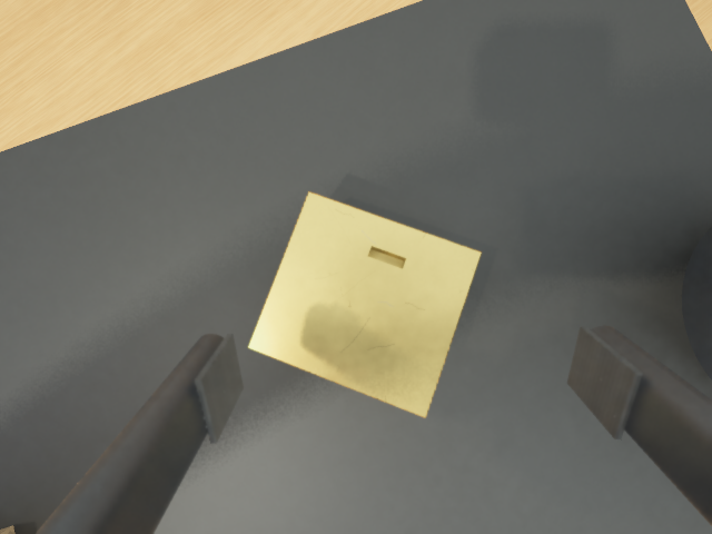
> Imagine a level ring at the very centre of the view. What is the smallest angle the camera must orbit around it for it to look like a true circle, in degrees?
6 deg
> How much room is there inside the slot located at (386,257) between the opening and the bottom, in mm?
10 millimeters
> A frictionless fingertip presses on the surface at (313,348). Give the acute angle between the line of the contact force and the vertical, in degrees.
0 deg
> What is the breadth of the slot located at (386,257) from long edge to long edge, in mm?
5 millimeters
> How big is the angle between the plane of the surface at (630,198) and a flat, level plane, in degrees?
0 deg
